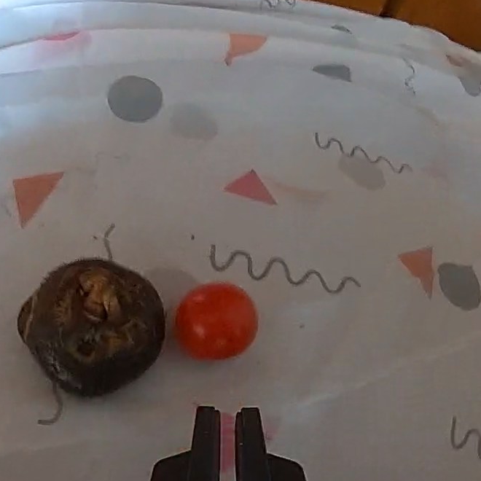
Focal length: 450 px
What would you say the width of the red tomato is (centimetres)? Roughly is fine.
3 centimetres
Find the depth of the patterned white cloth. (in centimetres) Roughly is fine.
19 centimetres
